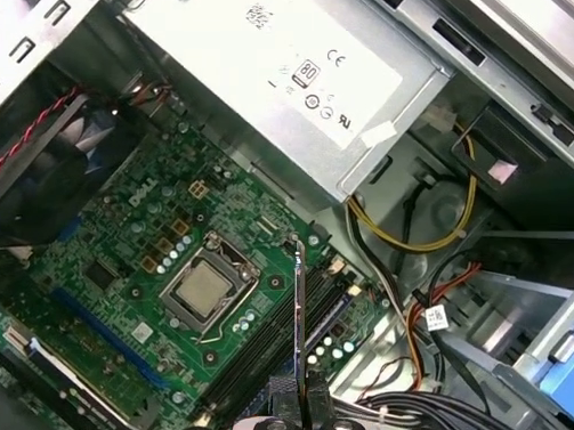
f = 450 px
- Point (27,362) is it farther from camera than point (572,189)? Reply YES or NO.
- YES.
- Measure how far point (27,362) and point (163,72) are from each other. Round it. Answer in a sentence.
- The direct distance between point (27,362) and point (163,72) works out to 24cm.
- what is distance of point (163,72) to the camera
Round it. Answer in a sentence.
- The scene depth at point (163,72) is 27cm.
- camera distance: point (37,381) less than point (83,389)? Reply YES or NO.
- NO.
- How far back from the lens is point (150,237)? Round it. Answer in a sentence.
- Seen from the camera, point (150,237) lies at a depth of 34cm.
